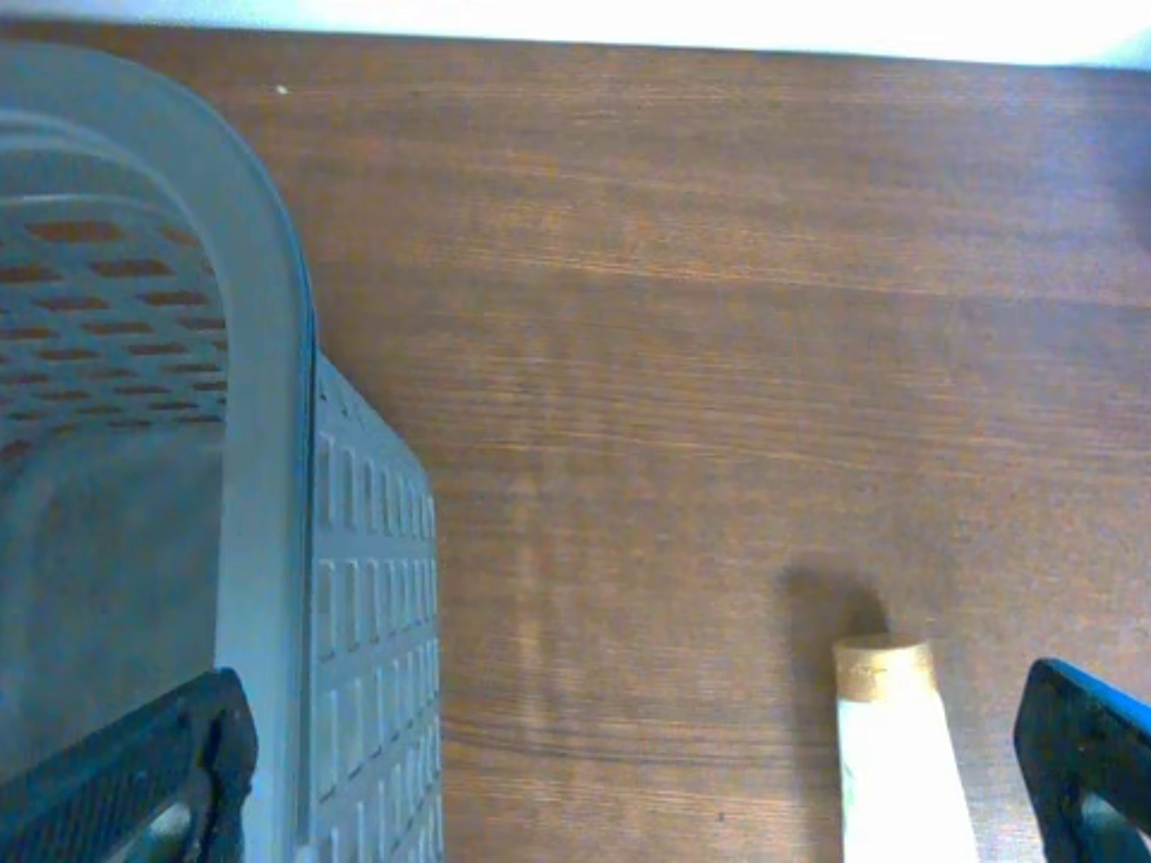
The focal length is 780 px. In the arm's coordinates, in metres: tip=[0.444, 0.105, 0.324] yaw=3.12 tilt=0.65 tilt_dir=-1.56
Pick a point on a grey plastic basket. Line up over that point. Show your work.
Grey plastic basket: pixel (154, 511)
Where the gripper would land: (653, 613)
Error right in the image ≈ -0.278 m
Error up in the image ≈ 0.051 m
Image right, in the arm's axes = (cos(yaw), sin(yaw)) = (cos(3.12), sin(3.12)) = (-1.000, 0.022)
Image up, in the arm's axes = (-sin(yaw), cos(yaw)) = (-0.022, -1.000)
Move = error right × image right + error up × image up = -0.278 × (-1.000, 0.022) + 0.051 × (-0.022, -1.000) = (0.277, -0.057) m
New position = tip + move = (0.444, 0.105) + (0.277, -0.057) = (0.721, 0.048) m
Distance to move = √(0.277² + (-0.057)²) = 0.283 m
Lined up before the move (within 0.02 m)? 0.283 ≥ 0.02, so no
